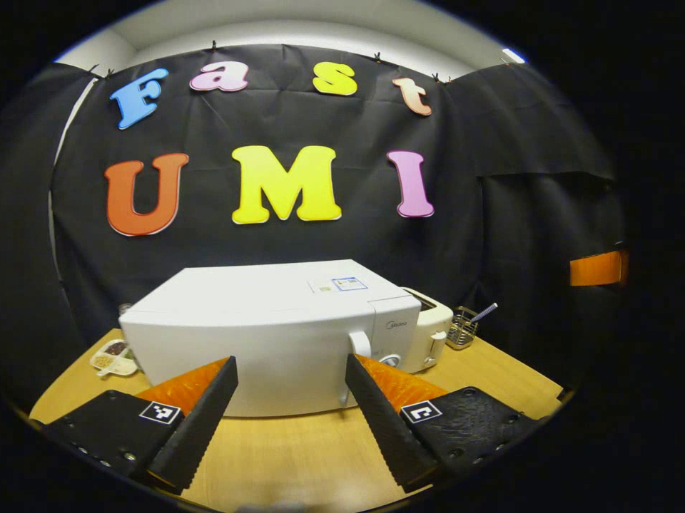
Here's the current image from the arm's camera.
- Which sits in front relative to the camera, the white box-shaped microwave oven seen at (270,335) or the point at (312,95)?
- the white box-shaped microwave oven seen at (270,335)
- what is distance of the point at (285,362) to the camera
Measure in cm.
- 24 cm
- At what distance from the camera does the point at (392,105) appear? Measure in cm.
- 75 cm
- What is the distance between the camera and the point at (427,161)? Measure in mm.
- 804 mm
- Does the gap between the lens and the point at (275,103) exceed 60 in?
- nope
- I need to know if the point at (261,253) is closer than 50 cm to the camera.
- nope
